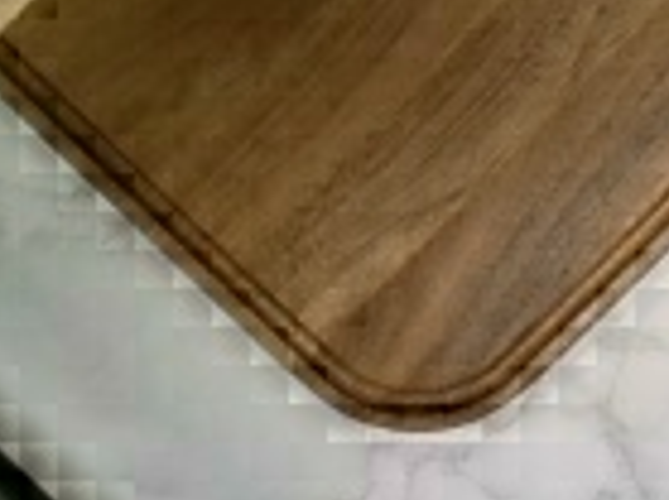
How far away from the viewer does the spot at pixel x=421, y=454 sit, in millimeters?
Approx. 554 millimeters.
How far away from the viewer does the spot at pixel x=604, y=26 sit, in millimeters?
Approx. 526 millimeters.
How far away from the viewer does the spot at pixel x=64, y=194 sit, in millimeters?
Approx. 565 millimeters.
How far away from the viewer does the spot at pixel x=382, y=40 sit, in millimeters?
Approx. 536 millimeters.
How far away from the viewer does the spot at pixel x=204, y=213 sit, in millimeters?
Approx. 547 millimeters.
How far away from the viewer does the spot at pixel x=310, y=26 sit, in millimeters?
Approx. 540 millimeters.
